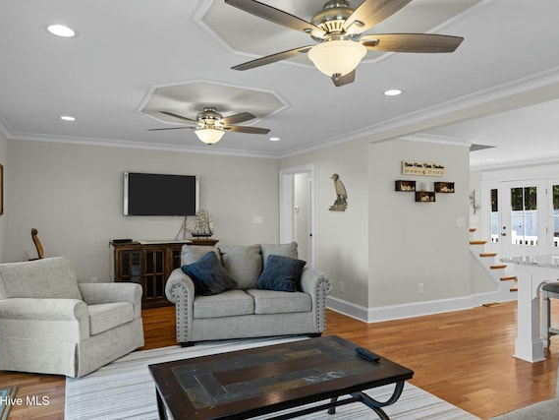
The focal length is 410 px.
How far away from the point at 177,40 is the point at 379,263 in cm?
356

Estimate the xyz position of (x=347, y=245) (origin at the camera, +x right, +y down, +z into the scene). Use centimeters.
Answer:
(88, 46, 528)

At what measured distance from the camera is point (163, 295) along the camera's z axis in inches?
222

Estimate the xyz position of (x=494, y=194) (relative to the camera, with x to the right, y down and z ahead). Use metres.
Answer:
(4.59, -0.34, 8.76)

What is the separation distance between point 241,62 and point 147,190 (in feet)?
11.7

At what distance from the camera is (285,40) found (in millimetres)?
2487

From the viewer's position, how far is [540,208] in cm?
784

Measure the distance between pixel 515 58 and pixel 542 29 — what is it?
1.36 ft

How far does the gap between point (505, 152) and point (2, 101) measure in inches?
277

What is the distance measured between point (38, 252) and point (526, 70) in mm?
5376

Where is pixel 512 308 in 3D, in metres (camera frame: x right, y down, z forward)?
(3.22, 1.36, 5.68)

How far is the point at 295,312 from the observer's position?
13.6 feet

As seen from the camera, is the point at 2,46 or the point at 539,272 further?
the point at 539,272

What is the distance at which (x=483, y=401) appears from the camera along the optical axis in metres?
2.82

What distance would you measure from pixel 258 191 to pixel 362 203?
86.4 inches

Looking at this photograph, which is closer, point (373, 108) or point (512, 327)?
point (373, 108)

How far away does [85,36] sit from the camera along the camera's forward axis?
238 centimetres

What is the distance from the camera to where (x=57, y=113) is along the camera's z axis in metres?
4.17

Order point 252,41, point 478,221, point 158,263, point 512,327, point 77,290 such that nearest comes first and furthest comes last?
1. point 252,41
2. point 77,290
3. point 512,327
4. point 158,263
5. point 478,221

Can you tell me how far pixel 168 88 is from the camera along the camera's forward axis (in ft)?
11.1

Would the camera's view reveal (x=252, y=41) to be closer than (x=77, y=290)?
Yes

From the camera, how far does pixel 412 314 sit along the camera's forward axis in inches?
204

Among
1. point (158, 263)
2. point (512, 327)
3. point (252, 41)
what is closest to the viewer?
point (252, 41)
